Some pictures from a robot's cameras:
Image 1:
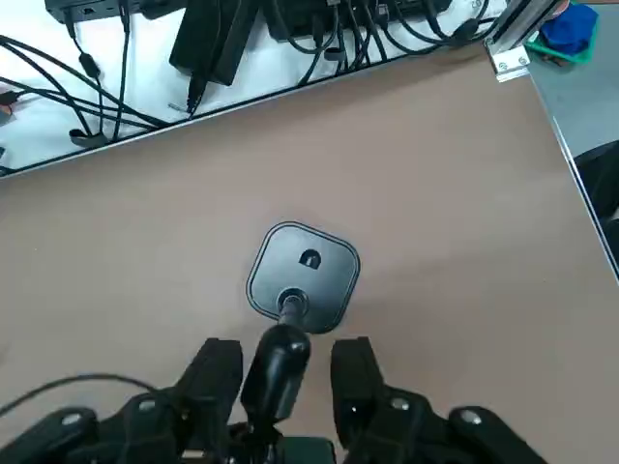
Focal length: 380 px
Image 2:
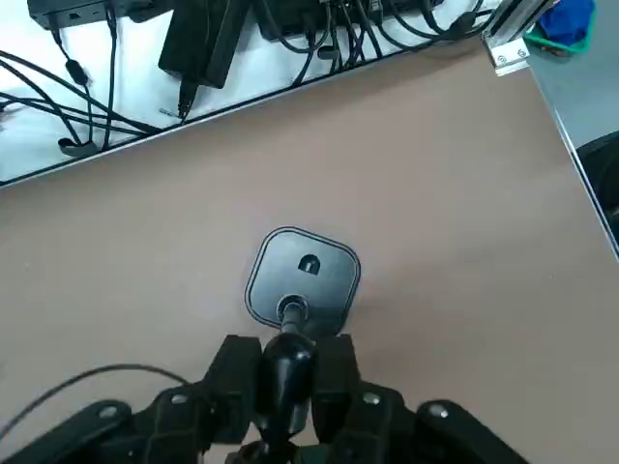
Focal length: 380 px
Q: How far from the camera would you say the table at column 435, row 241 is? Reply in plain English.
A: Maybe 47.8cm.
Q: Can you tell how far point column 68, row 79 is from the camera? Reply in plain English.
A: Point column 68, row 79 sits about 48.6cm away.
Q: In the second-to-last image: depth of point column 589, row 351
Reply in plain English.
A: Estimated at 48.3cm.
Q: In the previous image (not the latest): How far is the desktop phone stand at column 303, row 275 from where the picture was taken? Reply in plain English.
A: The depth is 46.1cm.
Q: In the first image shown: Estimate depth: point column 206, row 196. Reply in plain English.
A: Close to 48.5cm.
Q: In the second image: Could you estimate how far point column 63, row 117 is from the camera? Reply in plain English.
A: It's about 42.7cm away.
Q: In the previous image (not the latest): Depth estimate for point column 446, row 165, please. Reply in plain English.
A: Estimated at 50.5cm.
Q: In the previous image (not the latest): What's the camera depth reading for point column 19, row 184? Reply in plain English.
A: Looks like 47.7cm.
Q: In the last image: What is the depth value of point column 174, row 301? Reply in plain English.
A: 45.6cm, roughly.
